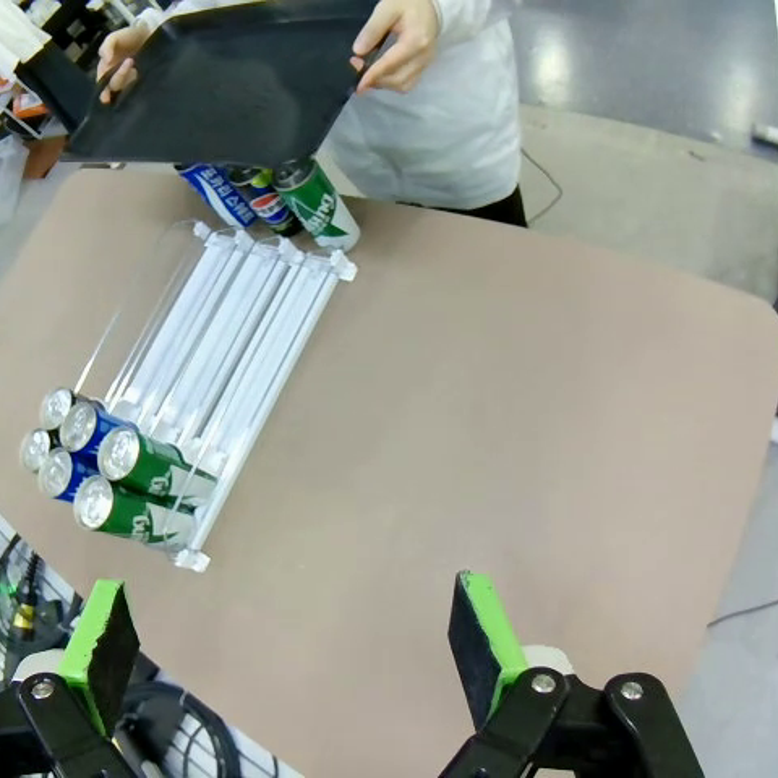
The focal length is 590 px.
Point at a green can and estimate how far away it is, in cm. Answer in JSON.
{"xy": [302, 185], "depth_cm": 57.0}
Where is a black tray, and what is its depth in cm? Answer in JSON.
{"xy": [245, 85], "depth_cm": 54.4}
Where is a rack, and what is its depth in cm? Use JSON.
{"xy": [209, 365], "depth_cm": 69.7}
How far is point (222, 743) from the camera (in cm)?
68.1
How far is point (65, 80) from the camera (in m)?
2.112
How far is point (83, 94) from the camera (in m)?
2.205
